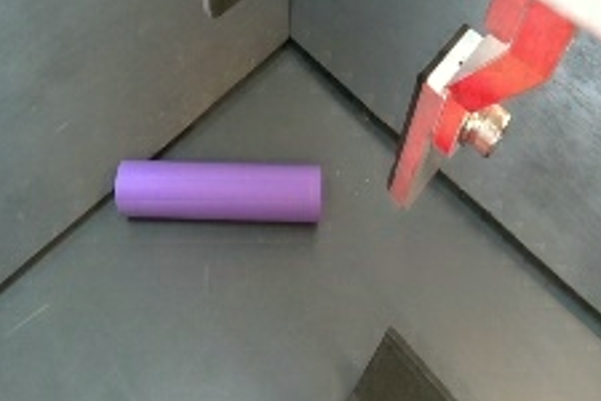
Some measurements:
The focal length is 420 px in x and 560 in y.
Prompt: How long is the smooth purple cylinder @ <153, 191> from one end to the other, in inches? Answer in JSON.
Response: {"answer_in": 5.8}

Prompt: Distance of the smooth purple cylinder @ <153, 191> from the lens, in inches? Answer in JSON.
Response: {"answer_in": 12.0}

